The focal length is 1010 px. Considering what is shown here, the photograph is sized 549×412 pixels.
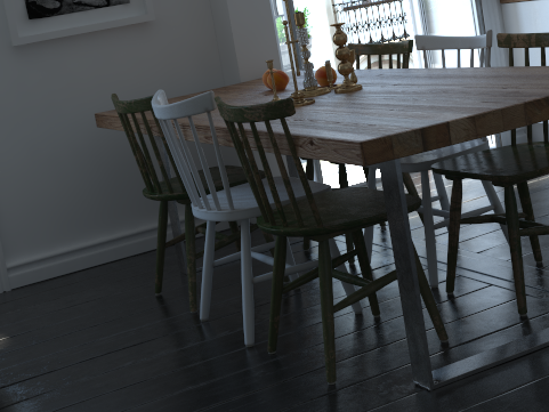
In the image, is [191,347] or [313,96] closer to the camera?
[191,347]

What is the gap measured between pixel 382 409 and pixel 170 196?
1338mm

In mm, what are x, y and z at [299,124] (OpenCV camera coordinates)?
(73, -238, 2939)

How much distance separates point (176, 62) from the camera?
15.7ft

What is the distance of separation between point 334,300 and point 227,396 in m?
0.80

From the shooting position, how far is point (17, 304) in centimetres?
426

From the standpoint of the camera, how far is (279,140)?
2842mm

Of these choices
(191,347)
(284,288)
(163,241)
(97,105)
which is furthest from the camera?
(97,105)

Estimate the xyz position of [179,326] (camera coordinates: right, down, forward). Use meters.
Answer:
(-0.34, 0.43, 3.61)

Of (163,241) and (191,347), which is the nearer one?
(191,347)

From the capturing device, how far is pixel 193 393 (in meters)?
2.99

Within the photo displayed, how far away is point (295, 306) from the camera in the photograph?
363 centimetres

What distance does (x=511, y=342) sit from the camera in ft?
9.67

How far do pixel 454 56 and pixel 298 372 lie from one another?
44.7ft

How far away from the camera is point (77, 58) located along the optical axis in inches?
179

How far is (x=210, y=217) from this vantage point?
3315 mm

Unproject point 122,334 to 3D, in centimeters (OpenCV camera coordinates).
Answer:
(-55, 46, 362)

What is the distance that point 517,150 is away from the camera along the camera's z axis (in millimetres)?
3438

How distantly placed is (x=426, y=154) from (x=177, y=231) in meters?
1.17

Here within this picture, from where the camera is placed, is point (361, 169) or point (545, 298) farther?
point (361, 169)

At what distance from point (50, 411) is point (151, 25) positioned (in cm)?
222

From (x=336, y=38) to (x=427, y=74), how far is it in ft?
1.21

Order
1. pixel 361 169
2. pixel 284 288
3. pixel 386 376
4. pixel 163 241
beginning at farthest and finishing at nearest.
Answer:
pixel 361 169 > pixel 163 241 > pixel 284 288 > pixel 386 376
